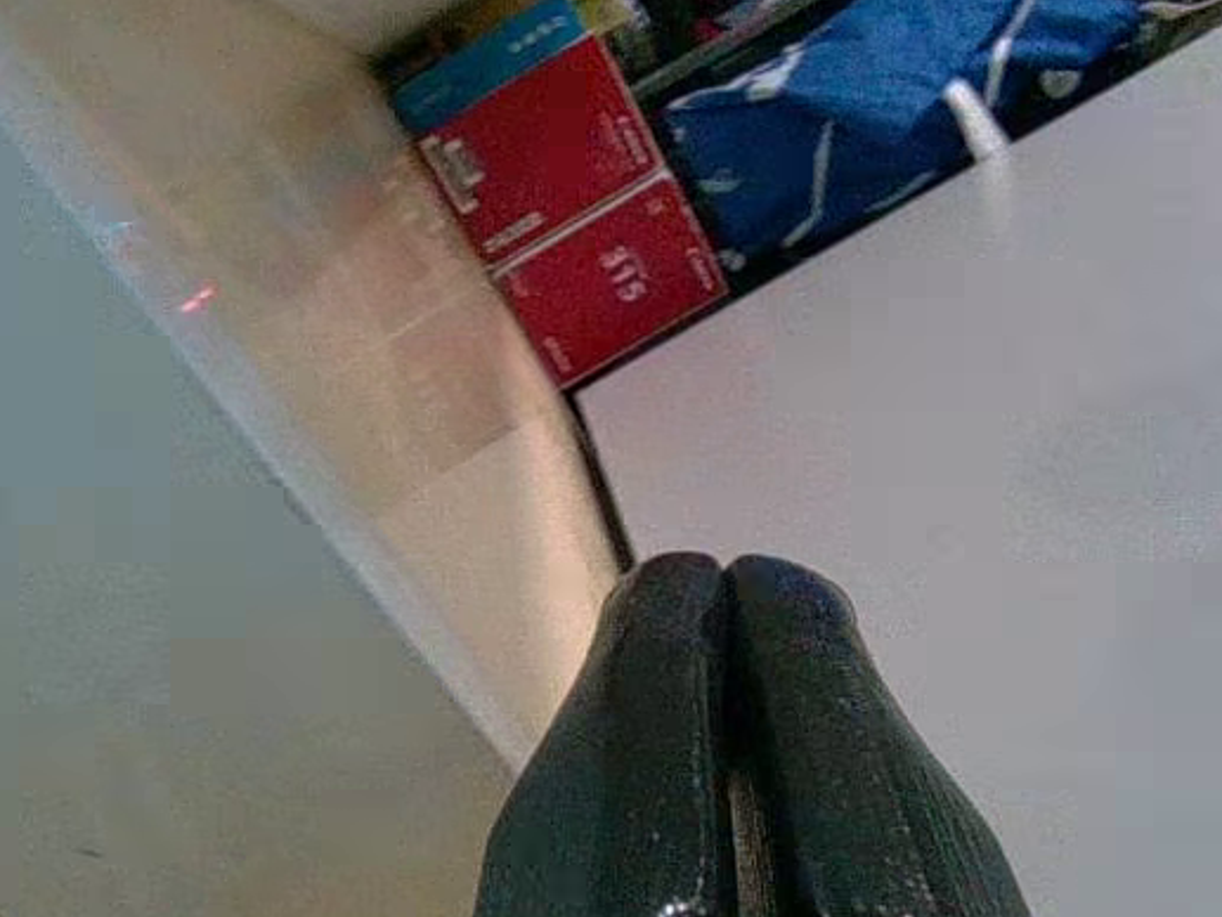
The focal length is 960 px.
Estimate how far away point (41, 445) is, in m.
0.124
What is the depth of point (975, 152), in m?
0.678
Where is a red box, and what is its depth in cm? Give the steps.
Location: (554, 164)
Endpoints: (503, 88), (579, 216)
Size in the image = sqrt((579 - 503)^2 + (216 - 88)^2) = 149 px
Actual size ≈ 10.0 cm
Depth = focal length * actual size / size in the image = 960 * 10.0 / 149 = 64.4 cm
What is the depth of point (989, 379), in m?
0.430
